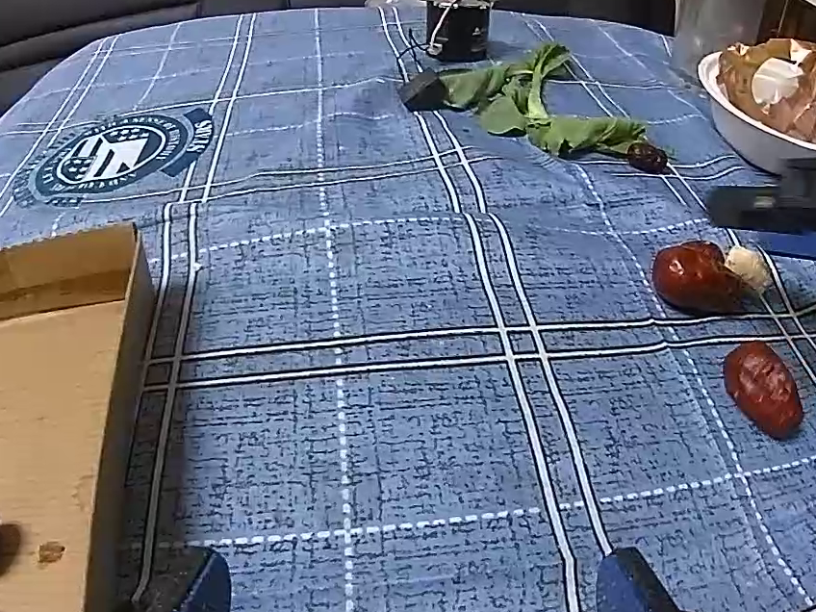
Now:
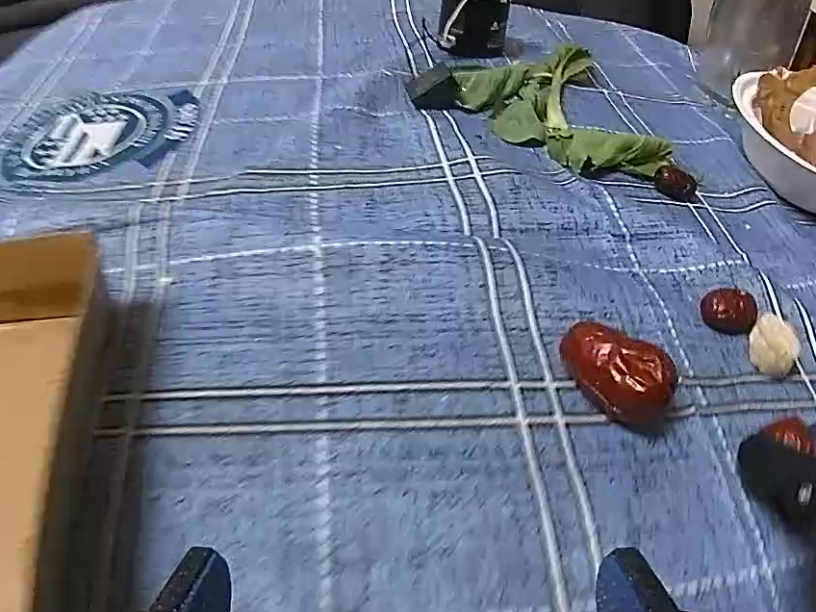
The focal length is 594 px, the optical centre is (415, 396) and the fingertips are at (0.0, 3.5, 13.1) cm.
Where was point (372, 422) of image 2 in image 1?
[381, 365]
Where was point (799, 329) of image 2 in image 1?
[765, 275]
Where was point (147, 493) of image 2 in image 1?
[191, 432]
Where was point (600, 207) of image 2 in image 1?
[576, 182]
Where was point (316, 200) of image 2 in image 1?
[323, 193]
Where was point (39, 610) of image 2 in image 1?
[97, 534]
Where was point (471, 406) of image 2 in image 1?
[465, 348]
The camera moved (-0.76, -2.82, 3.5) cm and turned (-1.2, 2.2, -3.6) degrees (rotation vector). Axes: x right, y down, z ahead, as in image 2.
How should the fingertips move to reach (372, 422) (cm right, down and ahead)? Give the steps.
Match in image 1: (381, 365)
Lens distortion: small
Corrected for the turn = (381, 365) rotated by (1.2, -2.2, 3.6) degrees = (360, 350)
Shift in y = 350 - 422 = -72 px
Pixels from centre = 350 - 396 = -46 px
Depth = (focal length * move down - pixels from centre * move ahead) / shift = (594 * (-2.82) - (-46) * 3.5) / (-72) = (-1675.08 - (-161)) / (-72) = -1514.08 / (-72) = 21.0 cm
Right of the camera = (x - centre x) * depth / focal length = (372 - 415) * 21.0 / 594 = -1.5 cm
Down from the camera = (y - centre y) * depth / focal length = (422 - 396) * 21.0 / 594 = 0.9 cm
Offset = (right, down, depth) - fingertips = (-1.5, 0.9, 21.0) - (0.0, 3.5, 13.1) = (-1.5, -2.6, 7.9) cm
Between the fingers? no
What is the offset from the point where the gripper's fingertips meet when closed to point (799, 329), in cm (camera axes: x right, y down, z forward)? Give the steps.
Match in image 1: (765, 275)
Lens distortion: too large to triangulate
Depth ≈ 25.4 cm
Right of the camera ≈ 19.5 cm
Down from the camera ≈ -3.4 cm
Offset = (right, down, depth) - fingertips = (19.5, -3.4, 25.4) - (0.0, 3.5, 13.1) = (19.5, -6.9, 12.3) cm
Between the fingers? no
